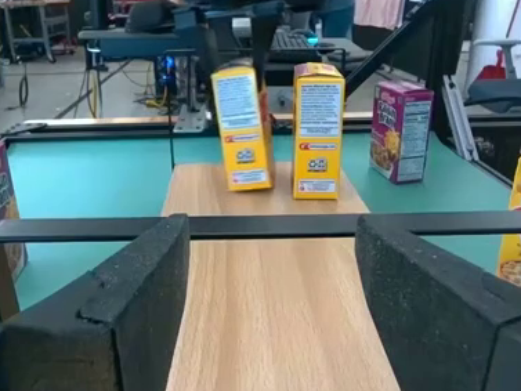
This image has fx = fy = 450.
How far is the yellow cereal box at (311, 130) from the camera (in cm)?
42.1
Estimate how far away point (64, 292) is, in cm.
6.8
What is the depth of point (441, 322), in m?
0.069
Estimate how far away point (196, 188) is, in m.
0.480
